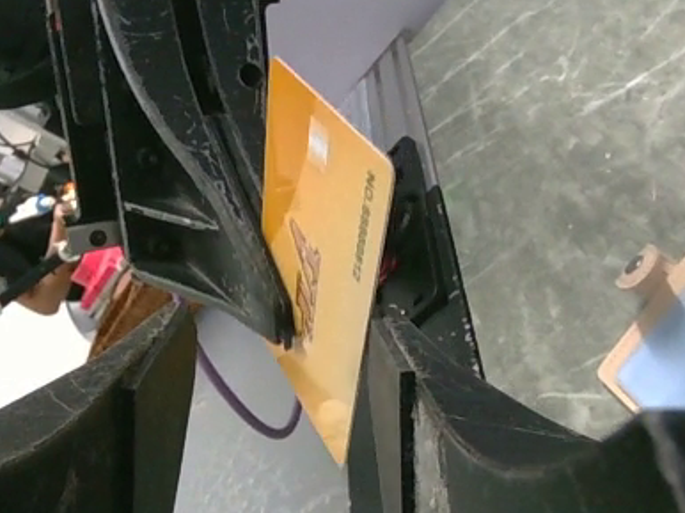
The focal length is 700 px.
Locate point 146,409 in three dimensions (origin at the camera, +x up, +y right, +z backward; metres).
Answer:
(-0.019, -0.025, -0.087)

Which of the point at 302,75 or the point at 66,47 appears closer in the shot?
the point at 66,47

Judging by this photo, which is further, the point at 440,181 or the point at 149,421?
the point at 440,181

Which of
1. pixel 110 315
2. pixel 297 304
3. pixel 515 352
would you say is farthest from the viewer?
pixel 110 315

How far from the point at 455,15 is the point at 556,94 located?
233 mm

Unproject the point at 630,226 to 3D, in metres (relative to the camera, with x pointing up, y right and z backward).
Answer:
(0.015, 0.144, -0.355)

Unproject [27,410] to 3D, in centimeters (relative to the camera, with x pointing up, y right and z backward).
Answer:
(-1.9, -3.9, -8.5)

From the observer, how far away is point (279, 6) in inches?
28.07

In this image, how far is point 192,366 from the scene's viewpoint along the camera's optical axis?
0.118 meters

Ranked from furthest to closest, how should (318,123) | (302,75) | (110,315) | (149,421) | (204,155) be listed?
(110,315)
(302,75)
(204,155)
(318,123)
(149,421)

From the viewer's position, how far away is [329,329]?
0.509 feet

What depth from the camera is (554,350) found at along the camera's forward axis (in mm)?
360

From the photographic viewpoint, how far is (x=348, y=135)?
127mm

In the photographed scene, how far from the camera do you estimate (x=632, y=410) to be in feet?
1.002

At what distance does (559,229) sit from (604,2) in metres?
0.172

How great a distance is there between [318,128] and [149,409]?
0.069 m

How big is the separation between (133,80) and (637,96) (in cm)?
30.2

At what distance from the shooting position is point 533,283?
0.397 m

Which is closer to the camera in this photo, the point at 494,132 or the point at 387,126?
the point at 494,132

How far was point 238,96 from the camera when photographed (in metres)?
0.203

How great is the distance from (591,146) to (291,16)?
41.4 centimetres

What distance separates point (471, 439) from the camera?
7.7 centimetres

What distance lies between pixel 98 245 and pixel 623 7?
1.205ft
